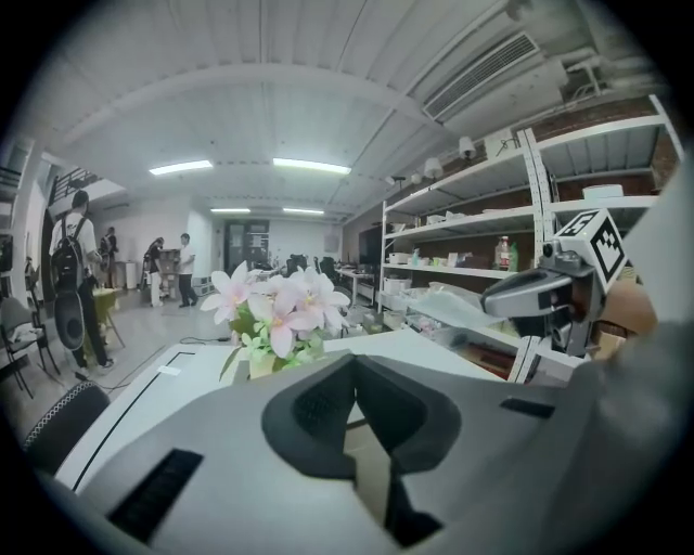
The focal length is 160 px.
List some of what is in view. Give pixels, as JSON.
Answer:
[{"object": "small clear package", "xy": [454, 307]}]

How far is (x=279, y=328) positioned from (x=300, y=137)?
2.690 m

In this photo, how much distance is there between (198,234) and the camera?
3.249 metres

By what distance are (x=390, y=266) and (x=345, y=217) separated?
324.9 cm

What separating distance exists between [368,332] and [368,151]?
2767mm

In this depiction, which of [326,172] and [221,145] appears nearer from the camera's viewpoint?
[221,145]

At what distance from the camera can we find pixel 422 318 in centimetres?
140.2

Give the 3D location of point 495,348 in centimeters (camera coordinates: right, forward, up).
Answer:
(140.3, 117.9, -68.8)

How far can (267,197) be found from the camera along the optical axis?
3929 millimetres

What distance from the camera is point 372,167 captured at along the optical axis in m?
2.674

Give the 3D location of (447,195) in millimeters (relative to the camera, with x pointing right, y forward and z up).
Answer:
(1084, 1527, 892)

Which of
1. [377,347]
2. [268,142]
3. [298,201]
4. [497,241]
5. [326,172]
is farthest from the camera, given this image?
[298,201]

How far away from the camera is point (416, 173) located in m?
1.690

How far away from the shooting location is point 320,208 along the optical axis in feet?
14.661

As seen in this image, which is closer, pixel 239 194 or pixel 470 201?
pixel 470 201

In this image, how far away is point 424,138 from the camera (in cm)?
173.4

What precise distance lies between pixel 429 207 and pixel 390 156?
1161 mm

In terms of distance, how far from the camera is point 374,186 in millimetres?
3490
